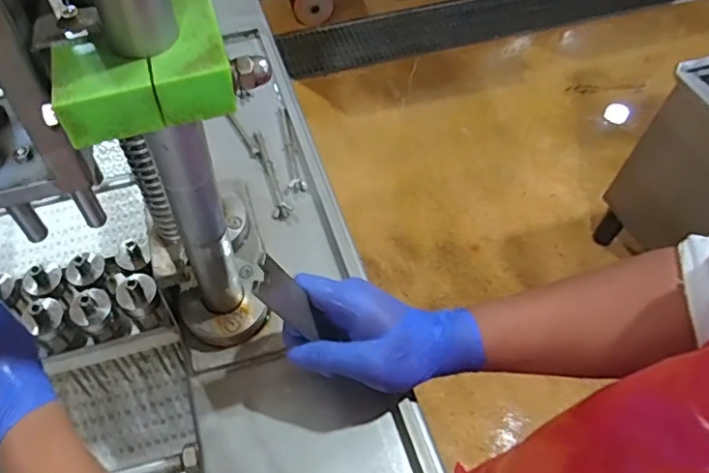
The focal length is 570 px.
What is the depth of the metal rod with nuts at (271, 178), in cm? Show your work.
Edge pixels: (259, 132), (285, 221)
True span: about 10.3 cm
Span in pixels = sqrt((285 - 259)^2 + (221 - 132)^2) = 93 px
Depth = focal length * true span / span in pixels = 570 * 10.3 / 93 = 63.1 cm
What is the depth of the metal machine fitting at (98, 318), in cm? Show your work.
Edge pixels: (84, 289), (104, 342)
True span: about 5.2 cm
Span in pixels = sqrt((104 - 84)^2 + (342 - 289)^2) = 57 px
Depth = focal length * true span / span in pixels = 570 * 5.2 / 57 = 52.0 cm
